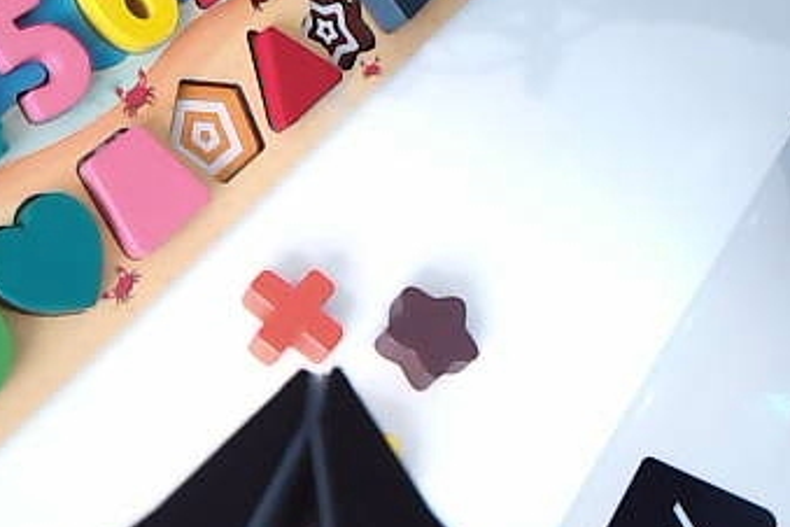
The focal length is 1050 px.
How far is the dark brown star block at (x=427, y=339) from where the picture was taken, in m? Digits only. 0.407
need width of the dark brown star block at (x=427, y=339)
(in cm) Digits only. 3.7
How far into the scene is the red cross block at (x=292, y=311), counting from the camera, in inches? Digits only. 15.3
